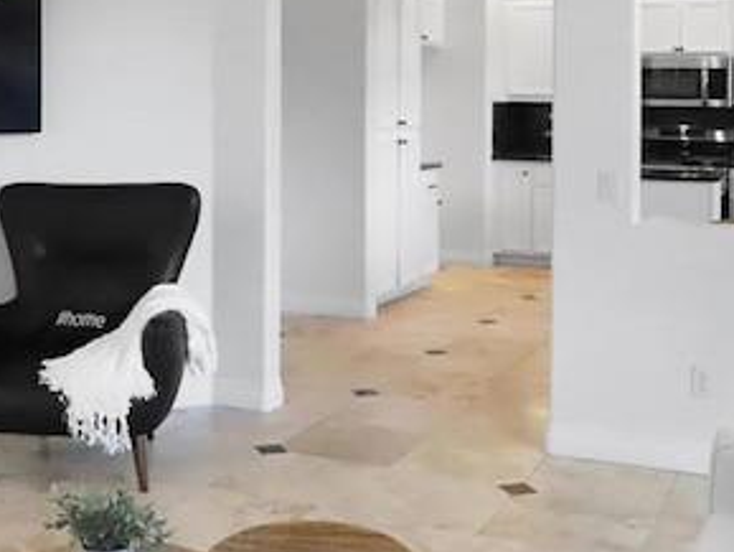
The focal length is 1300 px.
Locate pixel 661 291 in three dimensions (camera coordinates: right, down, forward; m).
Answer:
(1.05, 0.06, 4.76)

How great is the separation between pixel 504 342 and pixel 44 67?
3113 millimetres

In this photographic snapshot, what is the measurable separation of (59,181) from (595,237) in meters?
2.18

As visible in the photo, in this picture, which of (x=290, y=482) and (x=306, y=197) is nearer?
(x=290, y=482)

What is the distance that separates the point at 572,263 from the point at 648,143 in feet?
18.0

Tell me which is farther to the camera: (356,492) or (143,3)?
(143,3)

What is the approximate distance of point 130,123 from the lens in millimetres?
5463

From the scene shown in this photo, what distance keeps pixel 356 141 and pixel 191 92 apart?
244cm

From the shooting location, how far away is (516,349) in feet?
23.1

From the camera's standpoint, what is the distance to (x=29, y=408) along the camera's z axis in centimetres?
434

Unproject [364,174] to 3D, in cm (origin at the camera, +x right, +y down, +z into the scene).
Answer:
(-2, -61, 788)

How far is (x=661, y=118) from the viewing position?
1002 centimetres

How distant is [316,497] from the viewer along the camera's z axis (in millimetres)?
4391

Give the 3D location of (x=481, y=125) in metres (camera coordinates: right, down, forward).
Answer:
(0.87, -1.14, 10.07)

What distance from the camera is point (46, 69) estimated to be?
5.28 m

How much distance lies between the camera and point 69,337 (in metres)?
4.87

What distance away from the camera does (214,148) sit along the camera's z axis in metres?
5.60

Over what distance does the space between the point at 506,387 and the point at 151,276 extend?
196 centimetres

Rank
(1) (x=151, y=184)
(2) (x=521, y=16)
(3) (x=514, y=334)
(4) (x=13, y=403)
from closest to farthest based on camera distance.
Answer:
(4) (x=13, y=403), (1) (x=151, y=184), (3) (x=514, y=334), (2) (x=521, y=16)

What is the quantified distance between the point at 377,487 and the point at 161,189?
1464mm

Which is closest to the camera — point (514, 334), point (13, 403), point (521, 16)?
point (13, 403)

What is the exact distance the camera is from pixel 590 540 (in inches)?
157

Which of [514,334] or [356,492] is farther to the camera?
[514,334]
